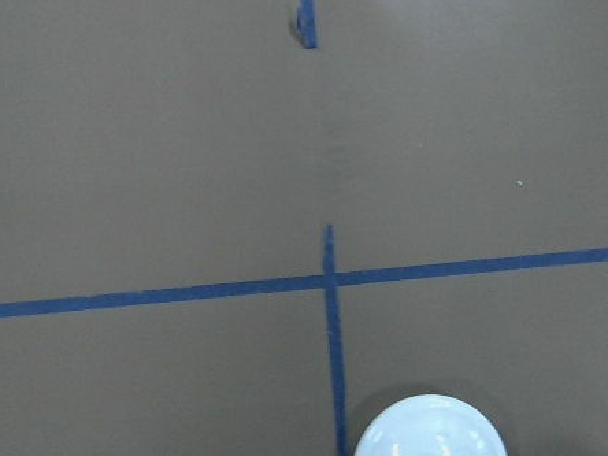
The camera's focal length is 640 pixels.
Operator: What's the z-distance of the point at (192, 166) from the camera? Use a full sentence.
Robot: The z-distance from the camera to the point at (192, 166) is 46.0 cm.
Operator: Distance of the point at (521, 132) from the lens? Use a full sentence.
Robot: The distance from the camera to the point at (521, 132) comes out to 48.1 cm.
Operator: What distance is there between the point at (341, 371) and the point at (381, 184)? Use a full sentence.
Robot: The estimated distance from the point at (381, 184) to the point at (341, 371) is 13.8 cm.
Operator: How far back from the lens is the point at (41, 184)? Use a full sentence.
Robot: In this image, the depth of the point at (41, 184) is roughly 45.1 cm.
